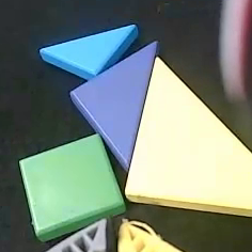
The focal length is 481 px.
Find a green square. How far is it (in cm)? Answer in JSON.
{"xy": [70, 185], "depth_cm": 18.2}
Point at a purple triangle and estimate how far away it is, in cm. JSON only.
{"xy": [117, 95], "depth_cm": 20.0}
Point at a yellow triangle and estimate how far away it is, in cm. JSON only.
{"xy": [196, 156], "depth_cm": 18.0}
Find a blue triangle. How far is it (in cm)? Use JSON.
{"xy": [92, 51], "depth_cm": 21.4}
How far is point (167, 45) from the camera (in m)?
0.22
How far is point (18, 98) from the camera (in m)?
0.22
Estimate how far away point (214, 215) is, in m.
0.18
